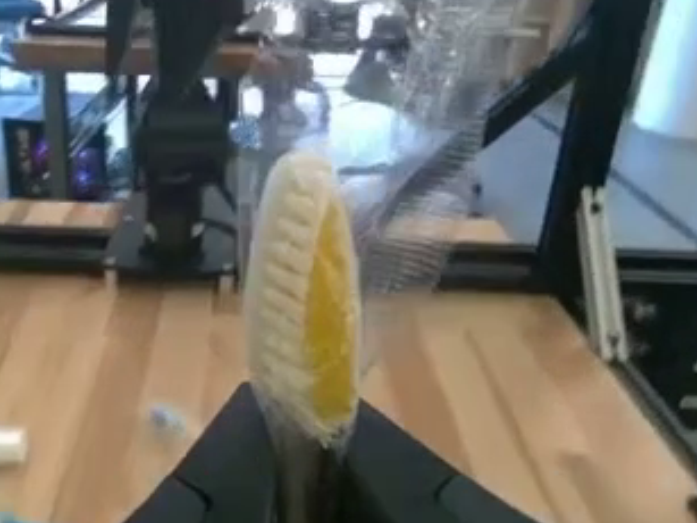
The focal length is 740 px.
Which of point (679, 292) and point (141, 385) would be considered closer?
point (141, 385)

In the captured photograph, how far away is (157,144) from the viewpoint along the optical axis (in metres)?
0.61

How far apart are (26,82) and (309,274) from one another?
4632 mm

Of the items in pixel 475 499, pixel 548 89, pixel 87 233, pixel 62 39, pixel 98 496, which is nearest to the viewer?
pixel 475 499

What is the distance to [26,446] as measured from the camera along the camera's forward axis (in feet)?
1.43

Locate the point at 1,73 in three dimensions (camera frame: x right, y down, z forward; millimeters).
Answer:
(-2061, -1121, 4118)

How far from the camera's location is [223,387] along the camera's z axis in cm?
53.3

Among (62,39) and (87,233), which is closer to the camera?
(87,233)

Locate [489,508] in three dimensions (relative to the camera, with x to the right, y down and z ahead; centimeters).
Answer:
(1.3, 2.3, 7.0)

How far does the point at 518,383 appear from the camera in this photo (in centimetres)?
58.8

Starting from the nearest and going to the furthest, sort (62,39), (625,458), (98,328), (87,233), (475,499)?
(475,499) → (625,458) → (98,328) → (87,233) → (62,39)

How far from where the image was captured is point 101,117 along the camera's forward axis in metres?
2.55

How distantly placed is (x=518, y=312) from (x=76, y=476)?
41.9 centimetres

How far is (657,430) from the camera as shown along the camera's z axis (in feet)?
1.81

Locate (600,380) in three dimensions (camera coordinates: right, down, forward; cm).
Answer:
(19.0, 9.2, 60.3)

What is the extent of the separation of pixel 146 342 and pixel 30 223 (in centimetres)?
27.3

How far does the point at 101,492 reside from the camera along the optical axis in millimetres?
419

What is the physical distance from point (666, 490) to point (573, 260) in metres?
0.26

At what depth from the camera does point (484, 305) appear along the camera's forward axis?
2.294ft

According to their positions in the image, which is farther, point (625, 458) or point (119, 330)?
point (119, 330)

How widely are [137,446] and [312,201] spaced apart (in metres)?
0.42

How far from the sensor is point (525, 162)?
150.19 inches

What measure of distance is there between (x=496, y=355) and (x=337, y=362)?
55.1 centimetres
